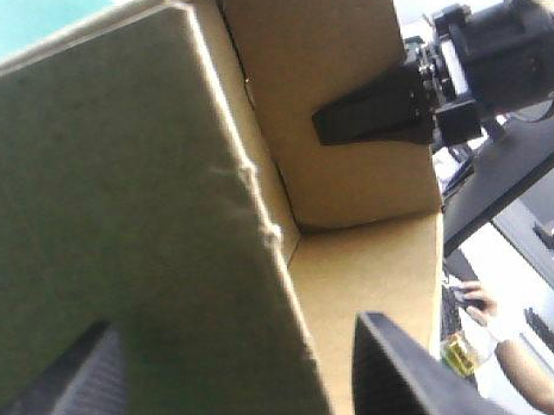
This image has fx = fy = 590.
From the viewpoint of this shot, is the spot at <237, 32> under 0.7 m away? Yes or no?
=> yes
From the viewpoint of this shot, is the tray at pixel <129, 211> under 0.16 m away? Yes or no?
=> yes
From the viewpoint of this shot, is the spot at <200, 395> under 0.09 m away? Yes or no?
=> no
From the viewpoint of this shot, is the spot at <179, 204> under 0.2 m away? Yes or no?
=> yes
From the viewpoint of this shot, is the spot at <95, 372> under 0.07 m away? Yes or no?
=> no
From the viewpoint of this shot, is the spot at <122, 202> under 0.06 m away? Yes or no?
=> no
